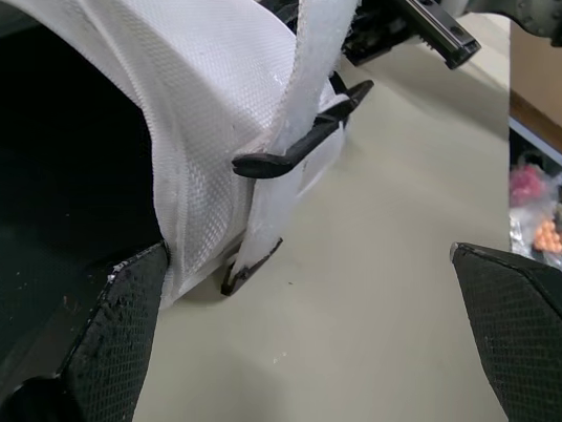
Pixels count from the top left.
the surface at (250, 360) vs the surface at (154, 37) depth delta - 4.7 centimeters
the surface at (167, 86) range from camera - 8.4 centimeters
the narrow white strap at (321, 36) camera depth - 7.8 centimeters
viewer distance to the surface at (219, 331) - 13.1 centimeters
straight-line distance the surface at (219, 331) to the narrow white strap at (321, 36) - 9.2 centimeters
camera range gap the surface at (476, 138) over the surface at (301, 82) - 18.9 centimeters
